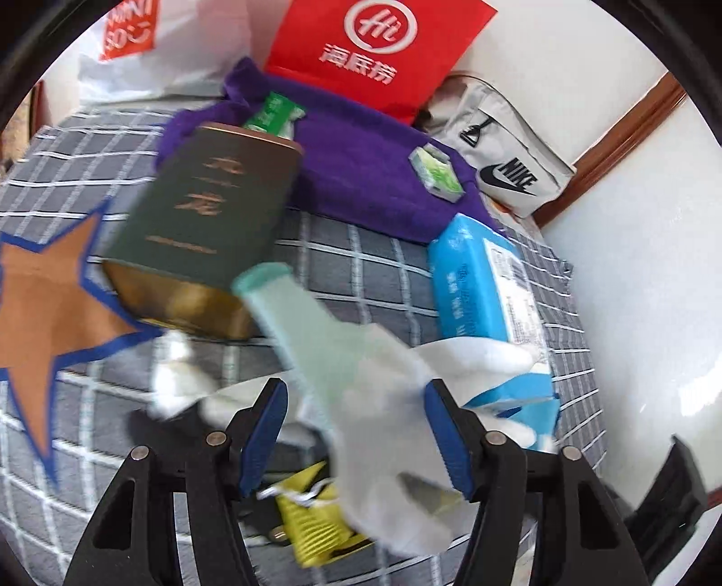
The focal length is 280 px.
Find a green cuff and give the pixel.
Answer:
(320, 342)

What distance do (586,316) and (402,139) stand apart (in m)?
0.573

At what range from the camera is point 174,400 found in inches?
4.13

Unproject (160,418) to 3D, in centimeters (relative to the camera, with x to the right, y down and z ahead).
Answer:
(-9.3, 5.0, 10.1)

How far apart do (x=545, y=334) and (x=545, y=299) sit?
9.7cm

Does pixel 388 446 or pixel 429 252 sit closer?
pixel 388 446

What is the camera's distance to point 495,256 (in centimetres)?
20.6

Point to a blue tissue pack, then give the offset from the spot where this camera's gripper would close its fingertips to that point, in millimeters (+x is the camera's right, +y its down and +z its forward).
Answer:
[488,288], offset (95, -52, 54)

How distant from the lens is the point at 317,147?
254mm

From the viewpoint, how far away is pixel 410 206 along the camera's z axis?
21.6cm

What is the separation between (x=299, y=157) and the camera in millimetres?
151

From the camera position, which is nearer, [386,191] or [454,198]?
[386,191]

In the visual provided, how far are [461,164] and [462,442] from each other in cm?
39.1

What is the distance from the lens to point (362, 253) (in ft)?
0.717

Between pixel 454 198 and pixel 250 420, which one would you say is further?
pixel 454 198

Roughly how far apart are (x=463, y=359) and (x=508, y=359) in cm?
2.5

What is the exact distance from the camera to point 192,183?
10.6 cm

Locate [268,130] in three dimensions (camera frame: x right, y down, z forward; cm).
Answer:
(-8.9, -18.5, 22.6)

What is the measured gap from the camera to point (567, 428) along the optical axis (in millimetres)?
261
